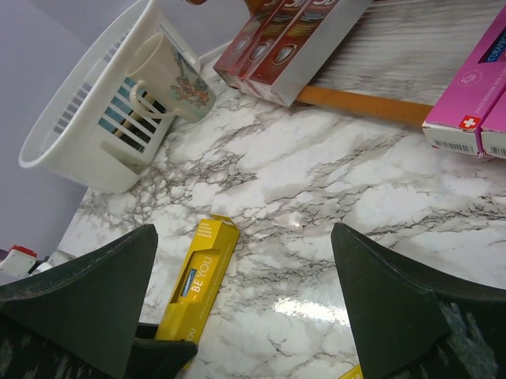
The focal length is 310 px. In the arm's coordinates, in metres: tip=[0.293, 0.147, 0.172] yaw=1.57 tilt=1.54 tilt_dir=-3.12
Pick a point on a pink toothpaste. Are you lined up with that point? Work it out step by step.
Pink toothpaste: at (452, 125)
Where the gripper would land if lowered straight down: (362, 312)
Offset right in the image ≈ 0.111 m
Offset up in the image ≈ 0.093 m
Image right, in the arm's axes = (cos(yaw), sin(yaw)) = (cos(1.57), sin(1.57)) = (0.001, 1.000)
Image up, in the arm's axes = (-sin(yaw), cos(yaw)) = (-1.000, 0.001)
Move = offset right × image right + offset up × image up = 0.111 × (0.001, 1.000) + 0.093 × (-1.000, 0.001) = (-0.093, 0.111) m
Target = tip + move = (0.293, 0.147) + (-0.093, 0.111) = (0.200, 0.258) m
Distance to move = √((-0.093)² + 0.111²) = 0.145 m
Lined up (within 0.02 m)? 0.145 ≥ 0.02, so no
